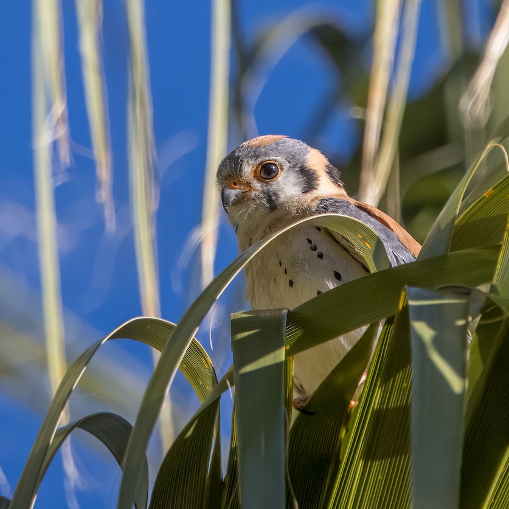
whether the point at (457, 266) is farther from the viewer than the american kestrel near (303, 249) No
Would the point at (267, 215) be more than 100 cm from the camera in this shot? No
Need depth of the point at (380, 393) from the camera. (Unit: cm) 29.2 cm
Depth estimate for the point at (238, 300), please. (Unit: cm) 48.4 cm
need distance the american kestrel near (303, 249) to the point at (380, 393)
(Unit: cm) 17.3 cm
